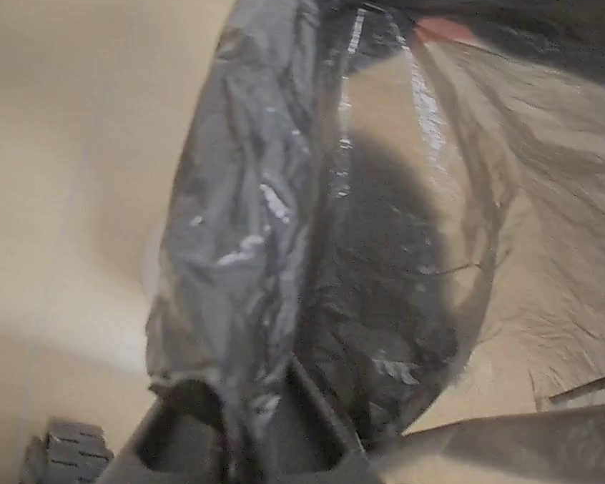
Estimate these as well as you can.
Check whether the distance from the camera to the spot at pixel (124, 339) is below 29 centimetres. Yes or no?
No
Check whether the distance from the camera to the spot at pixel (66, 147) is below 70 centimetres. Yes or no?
Yes
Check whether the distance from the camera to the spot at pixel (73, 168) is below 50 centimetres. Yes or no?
Yes
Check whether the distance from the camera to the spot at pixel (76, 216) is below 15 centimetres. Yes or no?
No
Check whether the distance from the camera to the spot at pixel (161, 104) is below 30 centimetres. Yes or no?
No
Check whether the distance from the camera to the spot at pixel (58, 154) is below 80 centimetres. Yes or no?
Yes
